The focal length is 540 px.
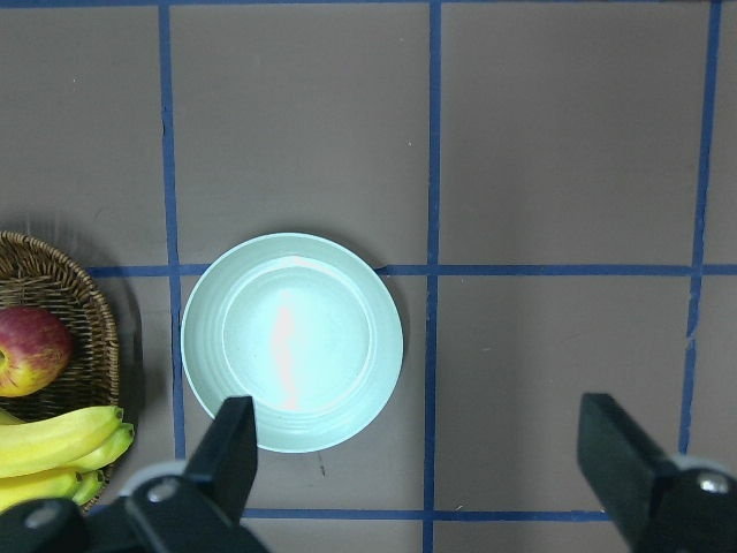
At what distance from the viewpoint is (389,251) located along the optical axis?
49.5cm

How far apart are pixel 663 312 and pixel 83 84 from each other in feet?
1.859

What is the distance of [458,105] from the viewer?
47.8 cm

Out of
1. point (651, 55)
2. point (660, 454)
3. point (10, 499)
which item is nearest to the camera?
point (660, 454)

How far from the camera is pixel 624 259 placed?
1.609 feet

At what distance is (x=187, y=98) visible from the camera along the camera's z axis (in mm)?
482

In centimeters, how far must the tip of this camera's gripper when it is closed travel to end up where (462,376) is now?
35.8

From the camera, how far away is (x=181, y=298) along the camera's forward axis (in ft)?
1.650

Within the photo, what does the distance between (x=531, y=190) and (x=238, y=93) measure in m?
0.276

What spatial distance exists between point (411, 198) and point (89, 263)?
305 millimetres

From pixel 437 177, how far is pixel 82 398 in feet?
1.272

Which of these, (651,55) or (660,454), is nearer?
(660,454)

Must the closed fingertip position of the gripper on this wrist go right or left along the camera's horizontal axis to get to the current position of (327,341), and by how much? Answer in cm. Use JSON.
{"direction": "left", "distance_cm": 5.8}

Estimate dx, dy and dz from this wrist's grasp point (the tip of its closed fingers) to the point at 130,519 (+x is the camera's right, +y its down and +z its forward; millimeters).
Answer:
(-54, 4, -67)

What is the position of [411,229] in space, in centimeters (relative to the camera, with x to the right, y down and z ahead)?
(3.1, -4.1, 49.2)

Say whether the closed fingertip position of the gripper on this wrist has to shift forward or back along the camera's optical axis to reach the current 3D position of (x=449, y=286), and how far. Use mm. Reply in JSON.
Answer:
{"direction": "forward", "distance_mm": 338}

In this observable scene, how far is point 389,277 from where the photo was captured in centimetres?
49.7

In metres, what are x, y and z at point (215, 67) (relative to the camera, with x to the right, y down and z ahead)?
(-0.144, -0.184, 0.478)

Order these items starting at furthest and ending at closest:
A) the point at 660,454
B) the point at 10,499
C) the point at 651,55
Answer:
the point at 651,55 → the point at 10,499 → the point at 660,454

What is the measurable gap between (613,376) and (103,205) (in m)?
0.498

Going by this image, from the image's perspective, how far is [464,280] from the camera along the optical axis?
49.6 centimetres

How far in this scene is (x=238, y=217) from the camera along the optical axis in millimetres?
493

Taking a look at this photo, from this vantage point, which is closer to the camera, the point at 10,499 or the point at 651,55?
the point at 10,499

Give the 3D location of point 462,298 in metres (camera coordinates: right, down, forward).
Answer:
(0.078, 0.022, 0.498)

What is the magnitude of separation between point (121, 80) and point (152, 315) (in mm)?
214

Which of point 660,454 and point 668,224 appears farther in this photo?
point 668,224

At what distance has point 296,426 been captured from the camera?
50.4cm
